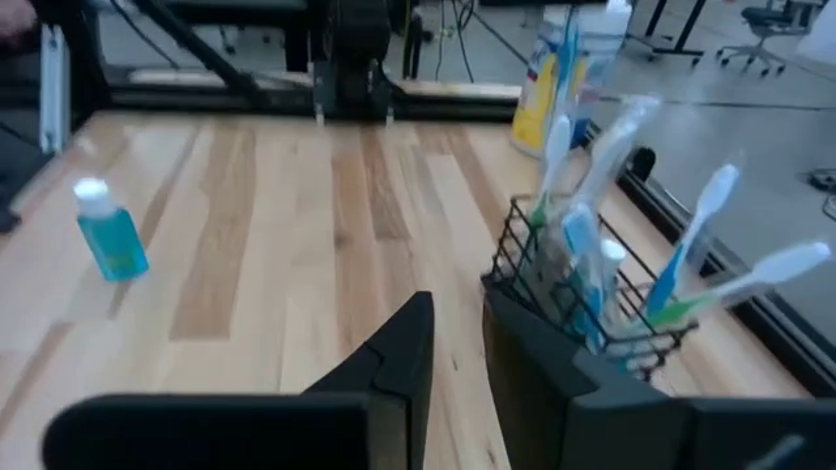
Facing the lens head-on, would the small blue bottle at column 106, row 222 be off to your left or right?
right
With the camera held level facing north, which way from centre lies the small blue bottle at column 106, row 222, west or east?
west
